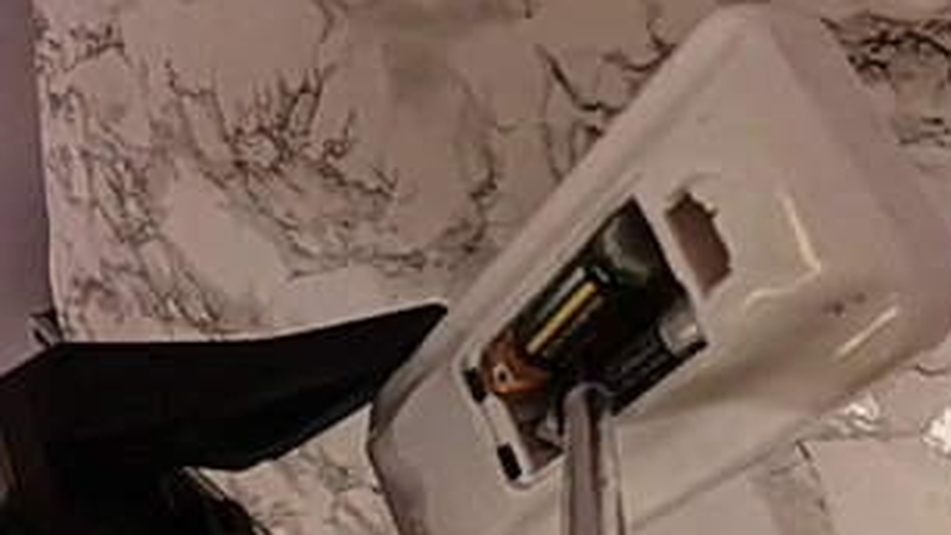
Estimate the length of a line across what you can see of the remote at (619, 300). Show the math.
Actual size ≈ 4.6 cm
Edge pixels: (550, 196), (735, 473)
Size in pixels = √((735 − 550)² + (473 − 196)²) = 333 px
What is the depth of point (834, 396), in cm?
11.9
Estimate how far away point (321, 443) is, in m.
0.430
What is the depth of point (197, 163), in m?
0.485
